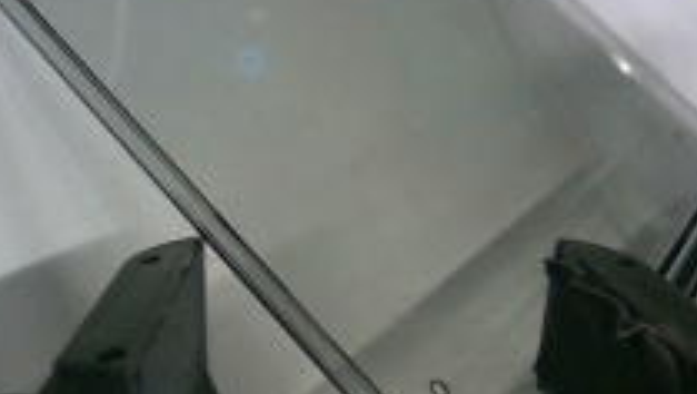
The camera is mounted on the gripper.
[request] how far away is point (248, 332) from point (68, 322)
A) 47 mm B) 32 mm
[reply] B) 32 mm
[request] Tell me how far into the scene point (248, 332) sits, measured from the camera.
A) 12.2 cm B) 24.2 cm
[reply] A) 12.2 cm
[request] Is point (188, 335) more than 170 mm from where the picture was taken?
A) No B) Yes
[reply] A) No
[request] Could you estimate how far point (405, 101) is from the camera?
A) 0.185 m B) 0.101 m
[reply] A) 0.185 m
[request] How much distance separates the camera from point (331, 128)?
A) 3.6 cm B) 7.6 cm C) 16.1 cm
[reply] C) 16.1 cm
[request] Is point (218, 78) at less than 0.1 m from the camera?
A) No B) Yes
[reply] A) No
